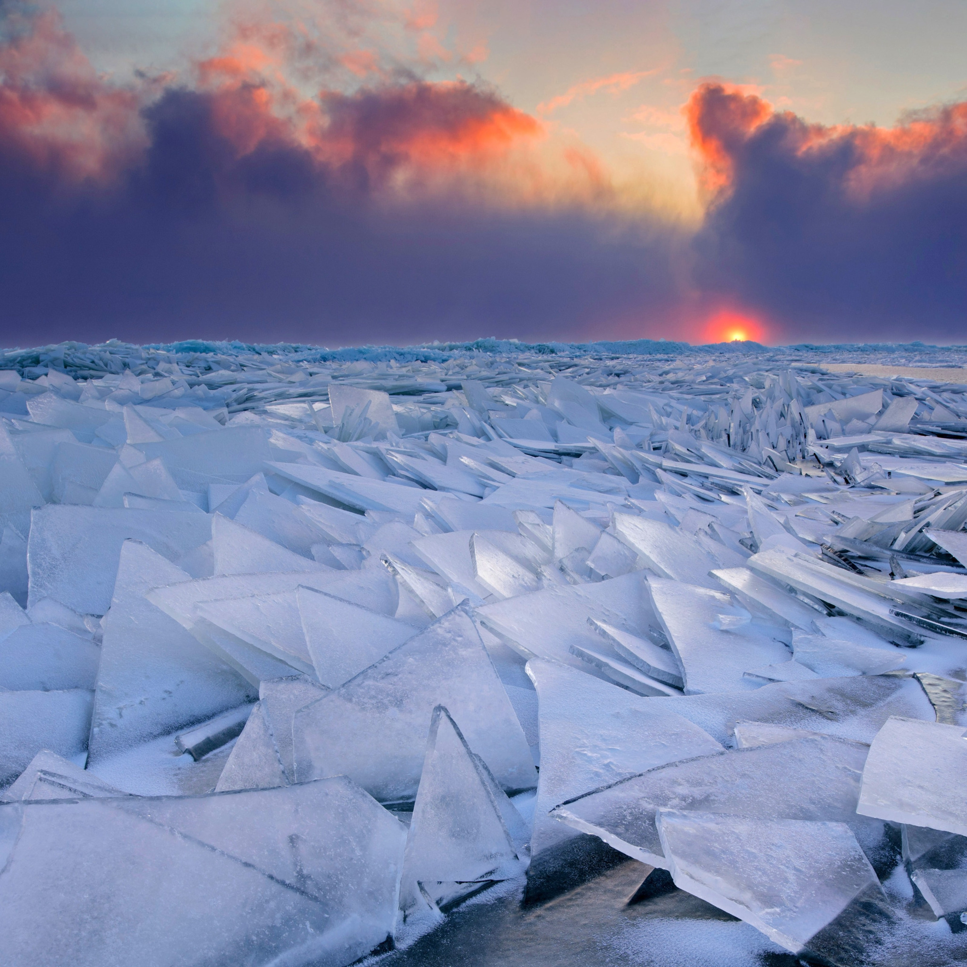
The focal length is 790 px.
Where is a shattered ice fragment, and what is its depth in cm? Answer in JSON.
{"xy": [730, 792], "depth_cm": 159.7}
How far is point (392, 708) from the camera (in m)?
1.815
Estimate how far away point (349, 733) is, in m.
1.757
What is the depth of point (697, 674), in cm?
220.5
